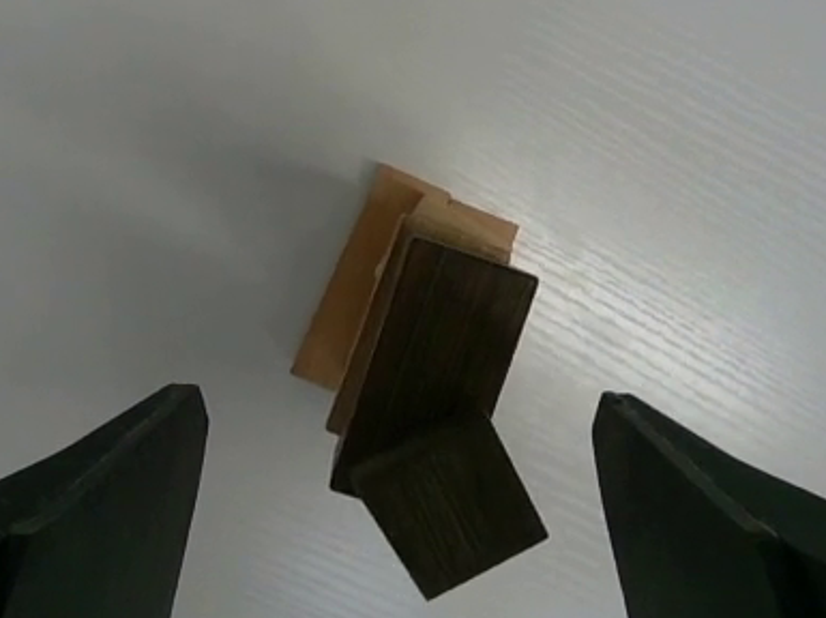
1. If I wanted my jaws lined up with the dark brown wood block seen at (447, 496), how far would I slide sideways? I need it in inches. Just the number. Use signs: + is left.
-0.4
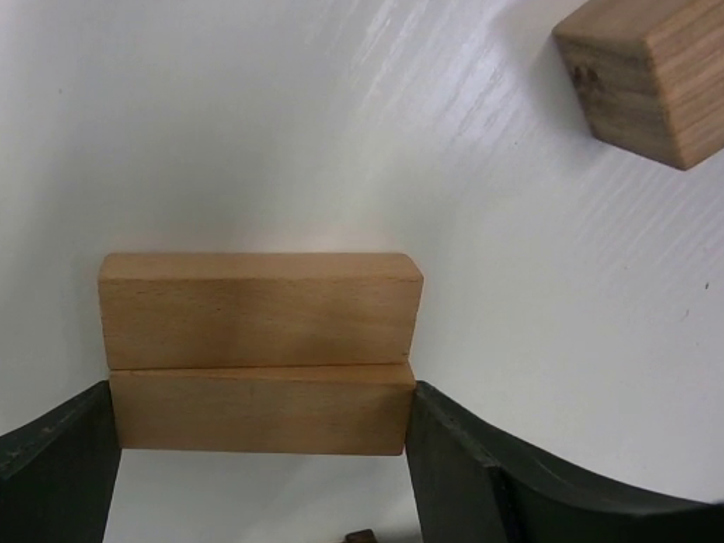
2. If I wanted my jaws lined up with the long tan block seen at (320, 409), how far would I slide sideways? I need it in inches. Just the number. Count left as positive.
-0.6
